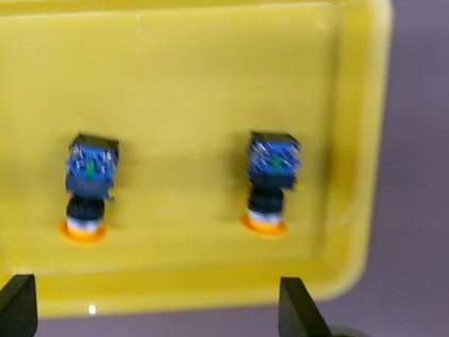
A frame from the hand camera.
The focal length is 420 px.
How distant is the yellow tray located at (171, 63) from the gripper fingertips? The gap is 187 millimeters.
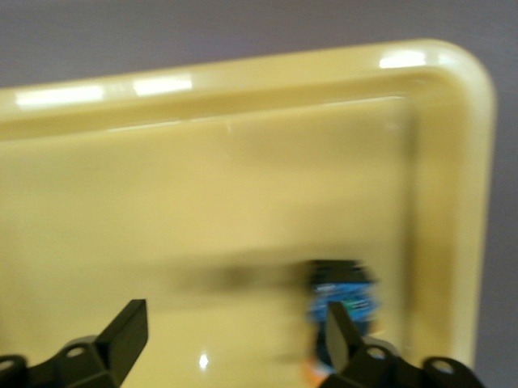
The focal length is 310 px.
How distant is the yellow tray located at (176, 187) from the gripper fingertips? The gap is 80 millimeters.
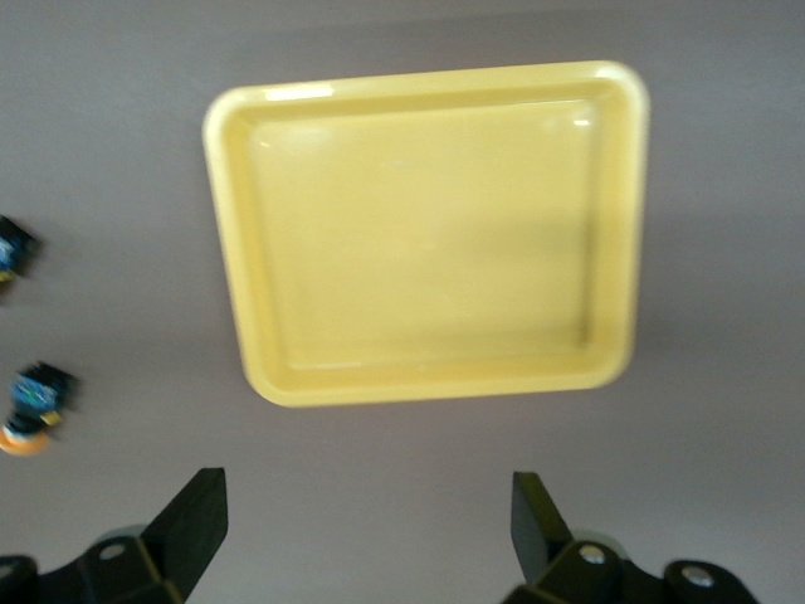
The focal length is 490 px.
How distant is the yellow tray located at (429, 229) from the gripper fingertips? The gap is 285 millimeters.
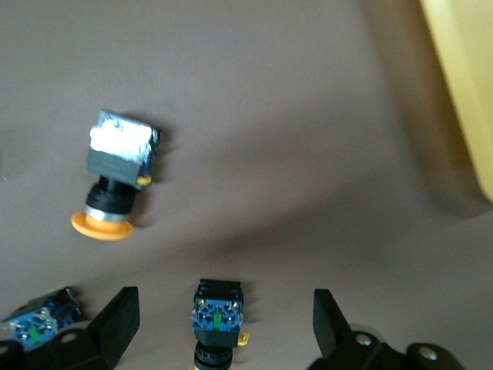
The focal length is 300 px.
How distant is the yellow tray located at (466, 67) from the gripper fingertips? The gap is 195 millimeters.
